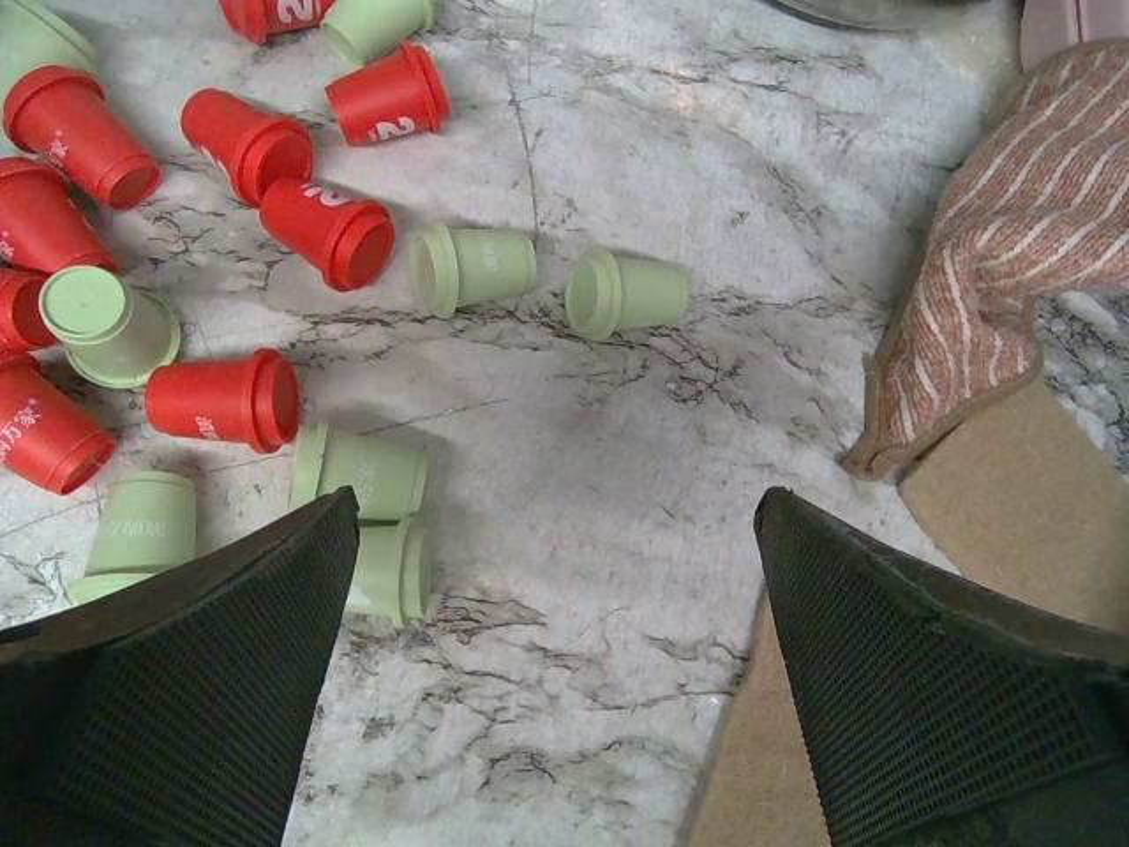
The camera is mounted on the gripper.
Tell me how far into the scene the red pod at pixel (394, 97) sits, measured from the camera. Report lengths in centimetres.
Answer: 27.3 cm
